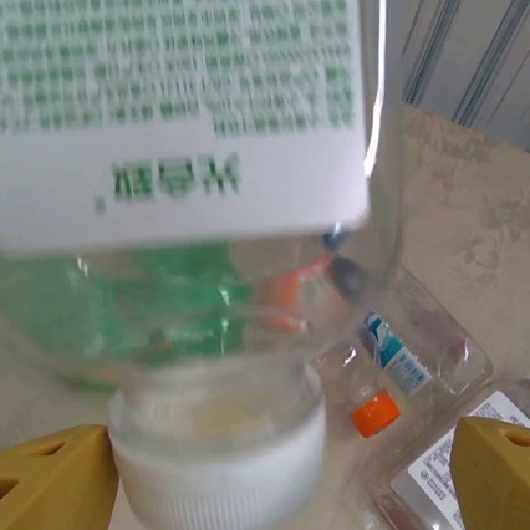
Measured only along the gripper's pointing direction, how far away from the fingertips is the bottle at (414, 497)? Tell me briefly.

Approximately 13.0 centimetres.

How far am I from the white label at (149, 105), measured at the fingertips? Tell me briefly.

approx 6.5 centimetres

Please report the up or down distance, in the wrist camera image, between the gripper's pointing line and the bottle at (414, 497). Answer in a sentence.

Moving 18.1 centimetres down aligns it.

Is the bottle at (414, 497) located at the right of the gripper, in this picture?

yes

